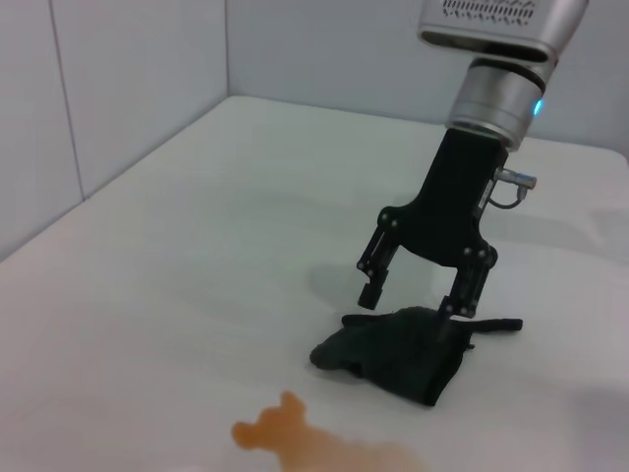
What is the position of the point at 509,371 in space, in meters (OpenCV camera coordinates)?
(0.158, 0.104, 0.474)

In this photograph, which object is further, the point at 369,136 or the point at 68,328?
the point at 369,136

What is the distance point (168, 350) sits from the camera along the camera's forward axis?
468 millimetres

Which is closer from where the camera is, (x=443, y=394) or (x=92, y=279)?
(x=443, y=394)

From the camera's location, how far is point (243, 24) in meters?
0.887

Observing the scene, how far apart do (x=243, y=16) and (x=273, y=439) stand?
66.6cm

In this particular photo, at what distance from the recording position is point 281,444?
0.401 meters

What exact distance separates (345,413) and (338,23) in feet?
1.993

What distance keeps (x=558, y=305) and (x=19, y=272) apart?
1.598 ft

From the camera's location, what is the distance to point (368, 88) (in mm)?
905

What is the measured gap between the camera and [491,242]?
0.637 meters

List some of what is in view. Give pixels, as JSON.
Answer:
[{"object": "table", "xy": [383, 306]}]

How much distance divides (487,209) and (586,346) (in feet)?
0.759

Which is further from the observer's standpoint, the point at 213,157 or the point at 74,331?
the point at 213,157

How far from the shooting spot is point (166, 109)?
77.8 cm

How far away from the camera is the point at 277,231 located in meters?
0.628

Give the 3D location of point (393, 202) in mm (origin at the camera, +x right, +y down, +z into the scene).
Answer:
(100, -43, 700)

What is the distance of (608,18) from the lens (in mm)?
784
